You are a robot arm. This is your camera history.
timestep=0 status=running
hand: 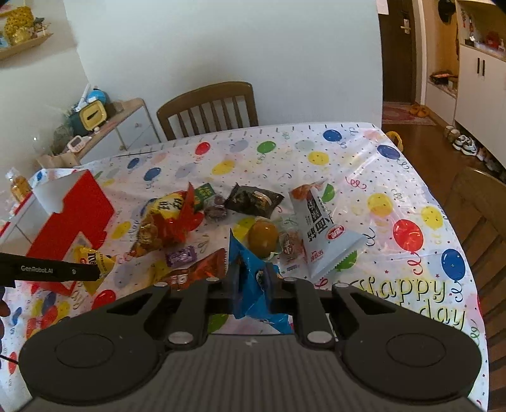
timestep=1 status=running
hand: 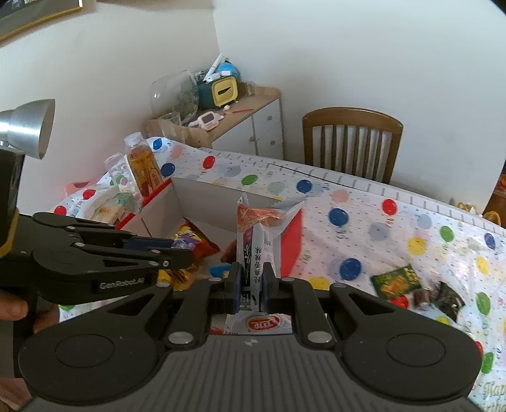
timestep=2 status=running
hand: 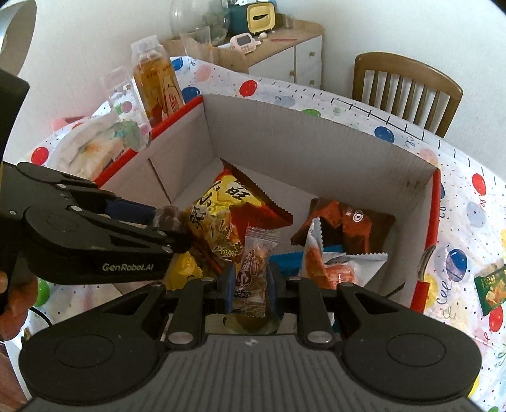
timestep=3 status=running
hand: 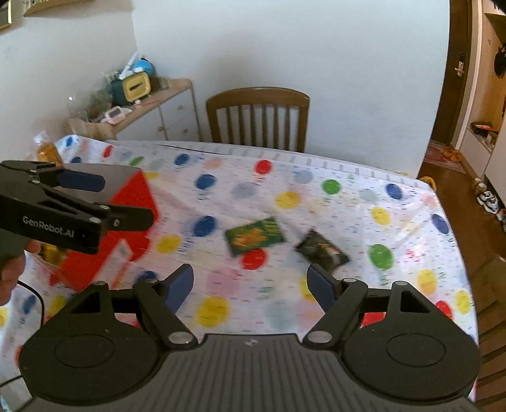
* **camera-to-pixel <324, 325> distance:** 6.1 cm.
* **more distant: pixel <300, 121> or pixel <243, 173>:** Pixel <300, 121>.
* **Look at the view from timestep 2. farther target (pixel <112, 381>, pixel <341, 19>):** Pixel <341, 19>.
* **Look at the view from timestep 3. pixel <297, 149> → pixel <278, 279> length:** 87.4 cm.
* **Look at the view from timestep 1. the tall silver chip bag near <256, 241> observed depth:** 13.3 cm.
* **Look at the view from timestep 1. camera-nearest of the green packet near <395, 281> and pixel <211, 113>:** The green packet near <395, 281>.
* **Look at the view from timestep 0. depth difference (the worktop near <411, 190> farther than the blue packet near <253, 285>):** 18.1 cm.
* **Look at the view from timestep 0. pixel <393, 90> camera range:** 215.5 cm.
